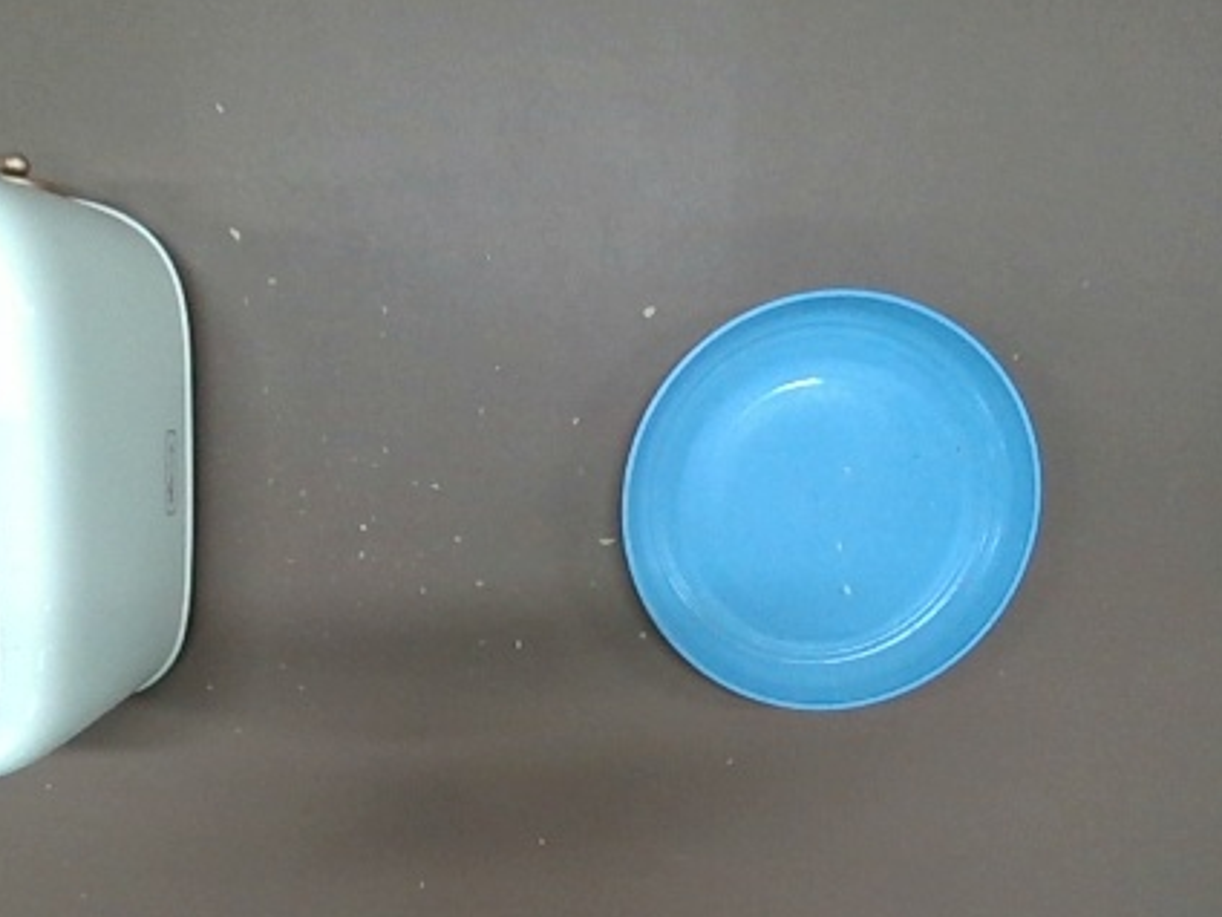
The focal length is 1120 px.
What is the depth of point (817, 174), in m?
0.51
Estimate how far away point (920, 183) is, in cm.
51.3
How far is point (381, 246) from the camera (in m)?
0.52
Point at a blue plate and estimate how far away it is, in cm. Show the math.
Position in the image: (834, 474)
Opposite edges: (623, 500), (1038, 500)
Apparent size = 1038 - 623 = 415 px
Real size ~ 19.8 cm
Depth = focal length * real size / apparent size = 1120 * 19.8 / 415 = 53.4 cm
